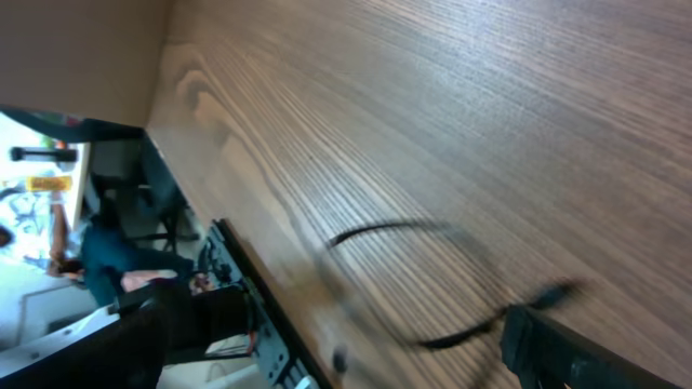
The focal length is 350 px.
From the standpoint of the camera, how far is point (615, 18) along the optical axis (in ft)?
0.69

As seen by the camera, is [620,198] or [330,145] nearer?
[620,198]

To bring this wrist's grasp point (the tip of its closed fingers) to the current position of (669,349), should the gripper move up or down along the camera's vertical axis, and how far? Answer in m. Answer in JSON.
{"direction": "down", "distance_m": 0.053}

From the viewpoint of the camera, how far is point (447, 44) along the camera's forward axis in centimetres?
28.6

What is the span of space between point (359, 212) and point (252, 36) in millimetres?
304

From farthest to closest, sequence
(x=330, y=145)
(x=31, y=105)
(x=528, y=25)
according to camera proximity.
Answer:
(x=31, y=105)
(x=330, y=145)
(x=528, y=25)

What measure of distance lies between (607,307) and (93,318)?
427 mm

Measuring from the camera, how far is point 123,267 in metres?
1.98

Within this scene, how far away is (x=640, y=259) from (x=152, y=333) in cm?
25.2

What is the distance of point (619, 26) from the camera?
21.0 cm

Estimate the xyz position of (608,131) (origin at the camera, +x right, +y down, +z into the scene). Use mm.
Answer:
(164, -39, 214)

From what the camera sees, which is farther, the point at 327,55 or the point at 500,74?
the point at 327,55

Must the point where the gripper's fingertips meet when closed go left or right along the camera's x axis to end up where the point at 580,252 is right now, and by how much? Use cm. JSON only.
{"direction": "right", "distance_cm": 15.4}

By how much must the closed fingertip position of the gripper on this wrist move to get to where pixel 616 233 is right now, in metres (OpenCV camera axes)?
(0.168, -0.010, 0.117)

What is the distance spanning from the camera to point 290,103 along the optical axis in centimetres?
42.6

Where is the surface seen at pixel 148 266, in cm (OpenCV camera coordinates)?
(-115.8, 43.3, 208.2)

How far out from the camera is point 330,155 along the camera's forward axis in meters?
0.38

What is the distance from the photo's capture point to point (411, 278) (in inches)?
12.31

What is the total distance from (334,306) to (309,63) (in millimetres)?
274

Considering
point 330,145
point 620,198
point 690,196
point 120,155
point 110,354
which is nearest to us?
point 110,354

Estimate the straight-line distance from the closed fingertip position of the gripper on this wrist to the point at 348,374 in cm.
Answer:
31.4

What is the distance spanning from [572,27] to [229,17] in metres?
0.46

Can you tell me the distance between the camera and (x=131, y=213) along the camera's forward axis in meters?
2.20

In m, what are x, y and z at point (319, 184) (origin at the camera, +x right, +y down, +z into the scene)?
(-0.026, -0.011, 0.393)

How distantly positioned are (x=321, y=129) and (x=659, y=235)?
0.29 m

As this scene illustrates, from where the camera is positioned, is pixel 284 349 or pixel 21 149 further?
pixel 21 149

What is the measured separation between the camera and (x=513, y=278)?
25.3 cm
